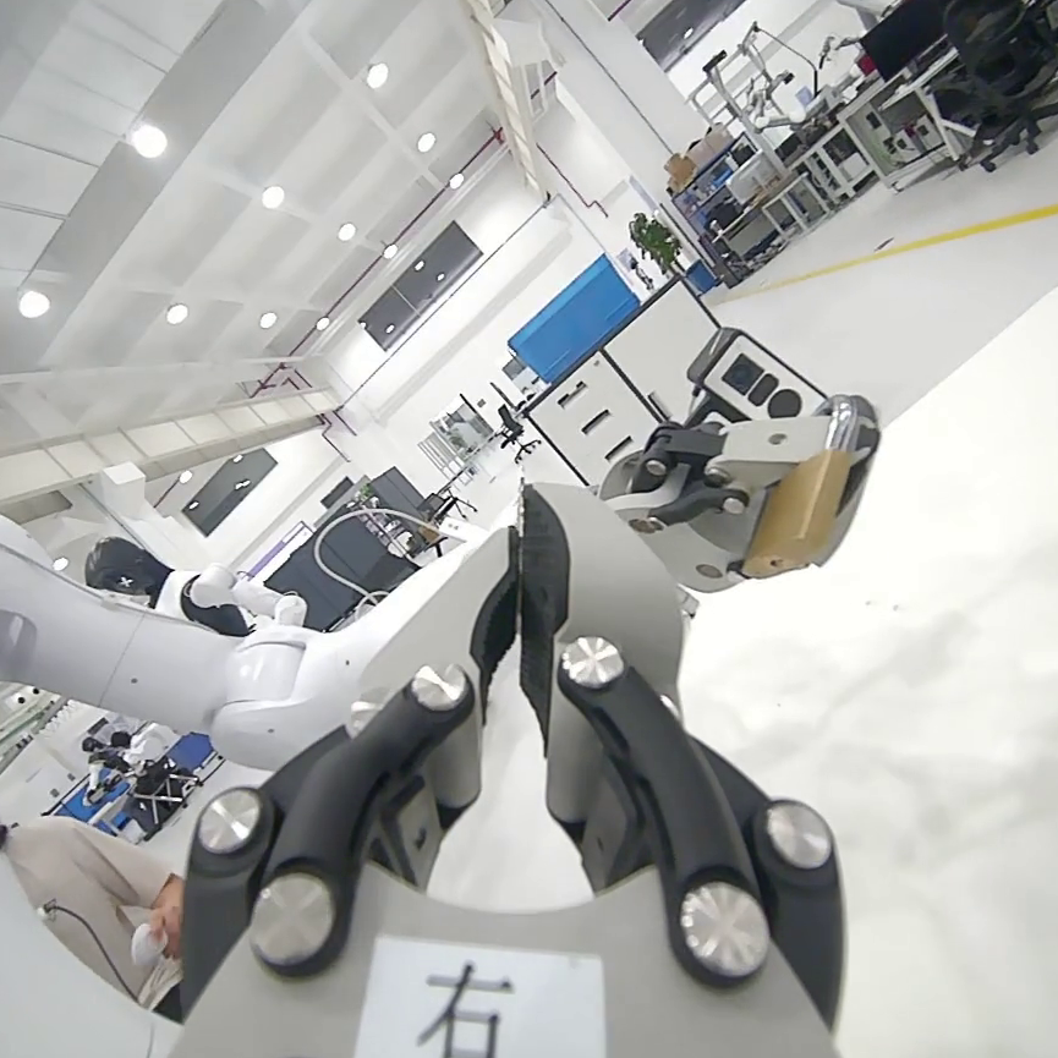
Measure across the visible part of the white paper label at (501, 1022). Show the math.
Actual span ≈ 2.2 cm
Opposite edges: (364, 1009), (605, 1032)
Apparent span = √((605 - 364)² + (1032 - 1009)²) = 242 px
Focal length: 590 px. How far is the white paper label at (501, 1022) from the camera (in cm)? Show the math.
Depth = focal length × actual span / apparent span = 590 × 2.2 / 242 = 5.4 cm
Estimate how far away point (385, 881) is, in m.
0.063
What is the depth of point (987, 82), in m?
3.189
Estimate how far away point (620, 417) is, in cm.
203.5
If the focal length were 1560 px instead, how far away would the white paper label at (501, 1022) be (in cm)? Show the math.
Depth = focal length × actual span / apparent span = 1560 × 2.2 / 242 = 14.2 cm
